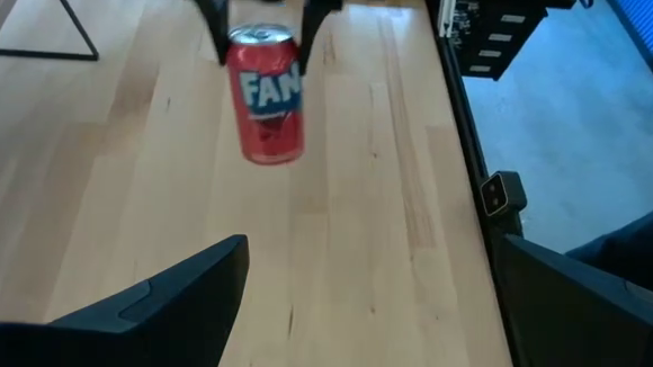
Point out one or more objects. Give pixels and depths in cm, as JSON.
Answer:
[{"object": "can", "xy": [266, 92], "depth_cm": 30.7}]

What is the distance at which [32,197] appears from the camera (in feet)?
1.354

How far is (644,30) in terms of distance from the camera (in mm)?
2069

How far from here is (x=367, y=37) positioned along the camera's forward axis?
59.4 cm

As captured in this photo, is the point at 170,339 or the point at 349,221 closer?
the point at 170,339

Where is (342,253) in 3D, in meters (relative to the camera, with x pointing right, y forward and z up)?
(0.019, 0.416, -0.080)

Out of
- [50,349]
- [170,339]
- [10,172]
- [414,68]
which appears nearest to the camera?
[50,349]

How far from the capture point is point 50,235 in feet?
1.293

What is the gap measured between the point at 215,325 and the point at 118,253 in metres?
0.365

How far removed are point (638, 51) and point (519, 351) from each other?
2493 millimetres

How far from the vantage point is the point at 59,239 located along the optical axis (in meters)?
0.394

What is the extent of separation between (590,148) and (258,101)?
1852 millimetres

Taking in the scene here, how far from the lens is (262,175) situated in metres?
0.454

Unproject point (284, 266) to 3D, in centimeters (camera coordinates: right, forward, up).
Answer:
(-4.6, 40.2, -9.1)

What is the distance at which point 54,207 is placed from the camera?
1.343 feet

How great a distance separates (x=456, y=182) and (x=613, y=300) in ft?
1.417

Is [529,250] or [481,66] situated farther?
[481,66]

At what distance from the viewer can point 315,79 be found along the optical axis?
0.538m
